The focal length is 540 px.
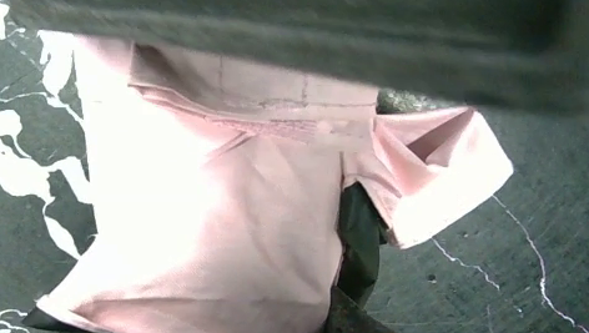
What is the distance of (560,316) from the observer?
0.538 ft

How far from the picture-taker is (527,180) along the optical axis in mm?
155

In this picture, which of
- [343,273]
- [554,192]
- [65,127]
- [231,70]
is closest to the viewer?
[231,70]

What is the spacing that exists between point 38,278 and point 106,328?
0.203 ft

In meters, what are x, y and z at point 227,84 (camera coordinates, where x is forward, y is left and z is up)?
(0.079, 0.010, 0.012)

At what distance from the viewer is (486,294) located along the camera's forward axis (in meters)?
0.159

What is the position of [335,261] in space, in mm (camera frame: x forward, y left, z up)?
(93, -7, -16)

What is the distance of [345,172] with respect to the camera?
0.086m

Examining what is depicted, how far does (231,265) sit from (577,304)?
4.98 inches

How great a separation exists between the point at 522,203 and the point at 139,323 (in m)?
0.115

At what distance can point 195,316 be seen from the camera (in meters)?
0.084

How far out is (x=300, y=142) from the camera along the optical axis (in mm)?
80

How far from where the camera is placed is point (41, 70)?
13.2cm

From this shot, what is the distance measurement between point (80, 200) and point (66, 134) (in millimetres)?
18

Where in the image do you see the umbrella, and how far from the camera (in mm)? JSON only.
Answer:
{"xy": [216, 253], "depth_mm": 81}

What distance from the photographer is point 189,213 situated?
8.1 centimetres

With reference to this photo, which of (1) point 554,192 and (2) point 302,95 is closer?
(2) point 302,95

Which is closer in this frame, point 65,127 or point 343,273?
point 343,273
